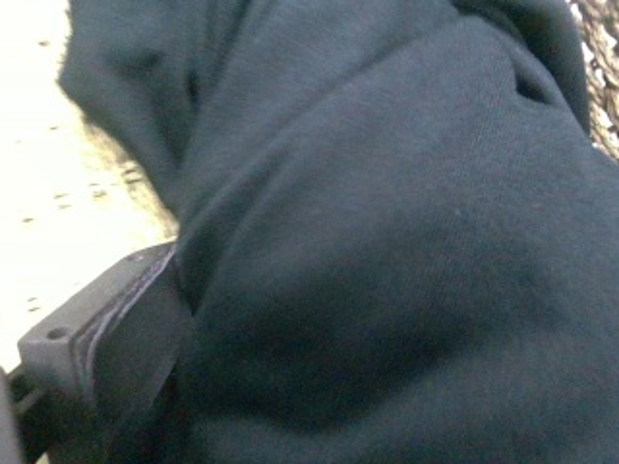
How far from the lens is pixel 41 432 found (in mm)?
62

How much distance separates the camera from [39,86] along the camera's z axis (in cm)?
13.4

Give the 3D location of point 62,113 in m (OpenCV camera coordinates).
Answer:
(-0.076, -0.037, 0.134)

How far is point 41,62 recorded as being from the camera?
0.443 ft

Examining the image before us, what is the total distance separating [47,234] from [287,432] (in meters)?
0.10

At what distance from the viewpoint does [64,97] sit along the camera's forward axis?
5.18 inches

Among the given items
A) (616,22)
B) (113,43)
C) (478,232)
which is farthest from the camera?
(616,22)

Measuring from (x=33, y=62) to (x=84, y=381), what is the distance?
117 millimetres

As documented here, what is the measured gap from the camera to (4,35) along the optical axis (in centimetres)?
13.4

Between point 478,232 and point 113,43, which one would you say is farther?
point 113,43

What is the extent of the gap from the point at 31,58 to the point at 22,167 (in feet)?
0.12

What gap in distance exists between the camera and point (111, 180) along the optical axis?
0.435ft

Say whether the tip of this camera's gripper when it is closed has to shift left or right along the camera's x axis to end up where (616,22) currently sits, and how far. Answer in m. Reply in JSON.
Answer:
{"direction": "right", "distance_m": 0.079}

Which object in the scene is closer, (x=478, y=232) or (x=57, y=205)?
(x=478, y=232)

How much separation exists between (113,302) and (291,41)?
0.174 ft

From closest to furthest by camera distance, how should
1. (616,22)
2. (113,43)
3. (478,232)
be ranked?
(478,232) < (113,43) < (616,22)

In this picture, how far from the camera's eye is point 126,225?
12.5 centimetres

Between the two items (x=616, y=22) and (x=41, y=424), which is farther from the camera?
(x=616, y=22)

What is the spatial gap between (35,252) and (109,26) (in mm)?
68

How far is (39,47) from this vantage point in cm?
13.6

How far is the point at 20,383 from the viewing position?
0.206ft

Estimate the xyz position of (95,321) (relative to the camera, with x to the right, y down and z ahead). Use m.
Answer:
(-0.033, 0.014, 0.067)

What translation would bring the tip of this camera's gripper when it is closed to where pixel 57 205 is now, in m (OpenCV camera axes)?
(-0.093, -0.014, 0.018)

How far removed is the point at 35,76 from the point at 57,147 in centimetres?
2.4

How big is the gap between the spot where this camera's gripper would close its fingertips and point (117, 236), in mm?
74

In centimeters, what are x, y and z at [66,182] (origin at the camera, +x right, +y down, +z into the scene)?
(-7.3, -1.5, 13.1)

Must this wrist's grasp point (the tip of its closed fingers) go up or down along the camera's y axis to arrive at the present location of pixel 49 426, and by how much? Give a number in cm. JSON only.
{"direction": "down", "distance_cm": 2.2}
